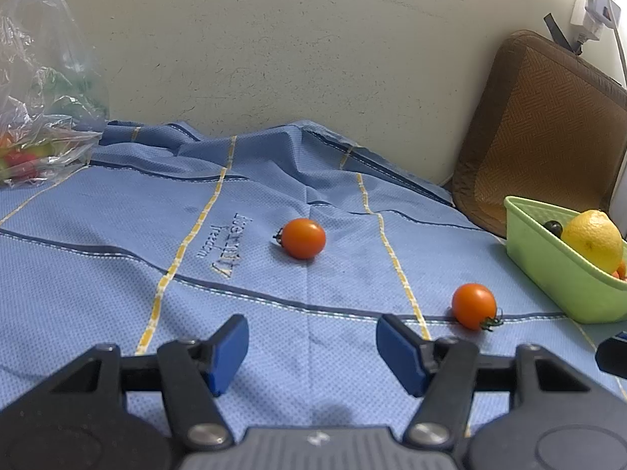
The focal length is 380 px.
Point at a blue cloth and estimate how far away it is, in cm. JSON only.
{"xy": [67, 274], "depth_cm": 18.8}
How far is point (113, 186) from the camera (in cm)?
30.3
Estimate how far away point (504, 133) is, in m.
0.464
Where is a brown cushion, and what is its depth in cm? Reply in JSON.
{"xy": [548, 133], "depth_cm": 46.9}
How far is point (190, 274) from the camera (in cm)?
22.1
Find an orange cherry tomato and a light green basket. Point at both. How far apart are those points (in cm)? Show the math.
Orange cherry tomato: at (302, 238), depth: about 25.5 cm
Light green basket: at (590, 294), depth: about 24.3 cm
Difference across the image: about 23.6 cm
Depth difference = 25.5 - 24.3 = 1.2 cm
Distance = sqrt(difference across the image^2 + depth difference^2) = sqrt(23.6^2 + 1.2^2) = 23.6 cm
